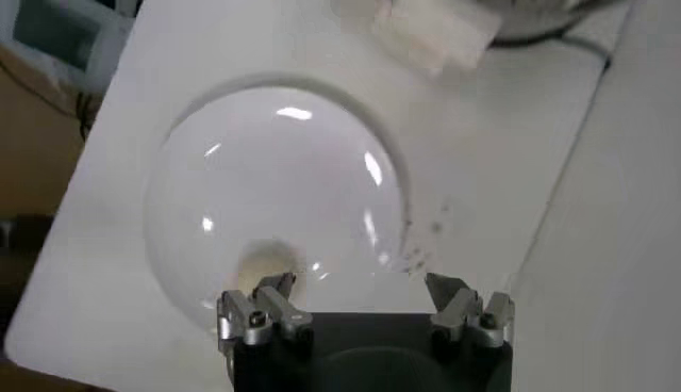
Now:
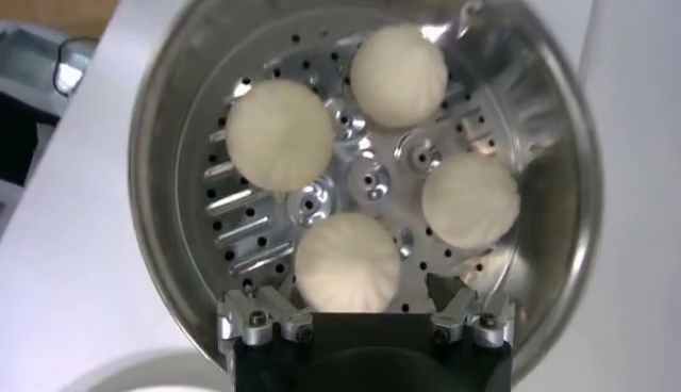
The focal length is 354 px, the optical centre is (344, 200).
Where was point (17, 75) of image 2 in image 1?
out of view
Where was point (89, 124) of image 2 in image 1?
out of view
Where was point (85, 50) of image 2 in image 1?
out of view
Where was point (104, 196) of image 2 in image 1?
out of view
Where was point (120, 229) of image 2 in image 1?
out of view
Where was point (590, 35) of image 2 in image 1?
out of view
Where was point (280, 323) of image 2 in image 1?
on the gripper
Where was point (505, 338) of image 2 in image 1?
on the gripper
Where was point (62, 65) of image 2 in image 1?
out of view
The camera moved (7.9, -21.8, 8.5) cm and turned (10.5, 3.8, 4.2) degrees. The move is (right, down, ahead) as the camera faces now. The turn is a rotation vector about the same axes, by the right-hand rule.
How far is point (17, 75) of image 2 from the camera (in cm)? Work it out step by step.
Same point in image 1: out of view, so can't triangulate
Estimated depth ≈ 87.3 cm
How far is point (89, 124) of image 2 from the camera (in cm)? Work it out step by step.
Same point in image 1: out of view, so can't triangulate
Estimated depth ≈ 37.8 cm
